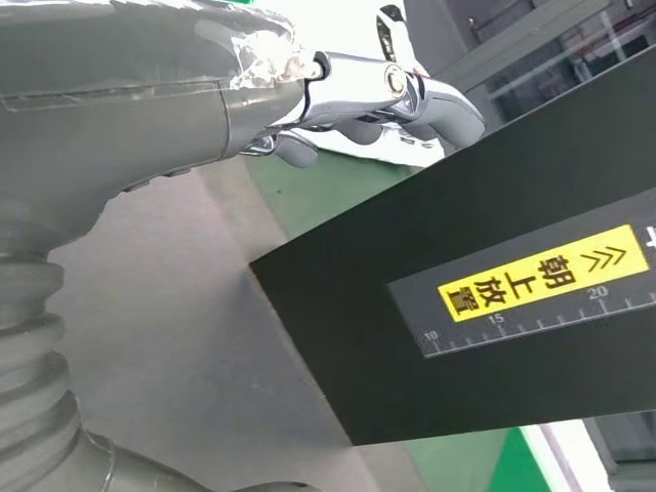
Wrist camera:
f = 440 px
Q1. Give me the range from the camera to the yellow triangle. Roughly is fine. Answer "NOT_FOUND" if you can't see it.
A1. NOT_FOUND

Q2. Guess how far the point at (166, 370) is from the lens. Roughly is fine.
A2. around 21 centimeters

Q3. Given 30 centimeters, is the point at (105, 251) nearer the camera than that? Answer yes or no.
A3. yes

